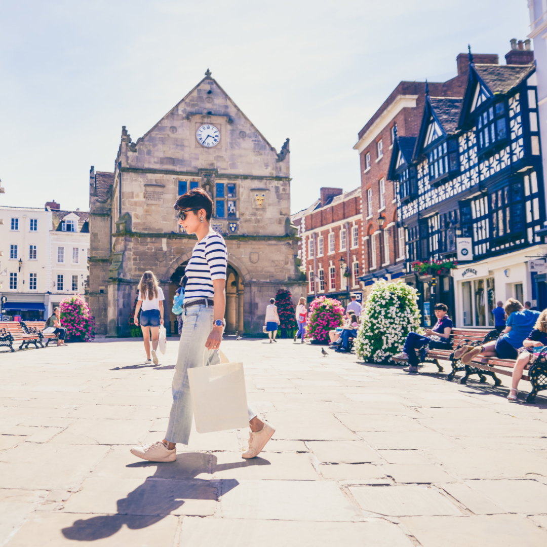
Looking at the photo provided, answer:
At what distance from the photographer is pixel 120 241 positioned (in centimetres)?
2400

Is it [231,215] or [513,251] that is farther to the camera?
[231,215]

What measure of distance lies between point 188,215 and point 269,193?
22.2 m

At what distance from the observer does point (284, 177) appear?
26.0m

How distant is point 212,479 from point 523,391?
5410mm

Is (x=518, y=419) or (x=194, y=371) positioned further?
(x=518, y=419)

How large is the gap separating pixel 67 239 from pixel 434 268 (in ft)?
141

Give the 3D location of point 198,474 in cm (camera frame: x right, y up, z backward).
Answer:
(-47, -125, -331)

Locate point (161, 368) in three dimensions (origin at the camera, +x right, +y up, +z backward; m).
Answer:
(-2.04, -1.73, -9.73)

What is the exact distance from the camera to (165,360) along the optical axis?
1175 cm

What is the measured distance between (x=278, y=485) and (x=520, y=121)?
19.0 metres

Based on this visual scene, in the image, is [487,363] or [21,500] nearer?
[21,500]

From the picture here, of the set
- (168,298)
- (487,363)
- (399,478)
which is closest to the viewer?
(399,478)

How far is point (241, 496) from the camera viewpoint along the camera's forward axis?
2912 millimetres

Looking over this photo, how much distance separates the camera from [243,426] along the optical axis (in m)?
3.58

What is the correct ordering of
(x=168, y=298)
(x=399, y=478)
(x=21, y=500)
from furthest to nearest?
(x=168, y=298) → (x=399, y=478) → (x=21, y=500)

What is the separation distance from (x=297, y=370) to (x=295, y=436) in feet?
17.2

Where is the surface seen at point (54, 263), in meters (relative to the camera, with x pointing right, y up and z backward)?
(-22.52, 1.07, -54.94)

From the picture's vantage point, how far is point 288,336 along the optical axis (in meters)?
23.5

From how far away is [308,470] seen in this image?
342 centimetres

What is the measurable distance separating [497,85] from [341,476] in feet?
70.6

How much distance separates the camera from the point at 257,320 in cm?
2461

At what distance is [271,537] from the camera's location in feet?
7.80
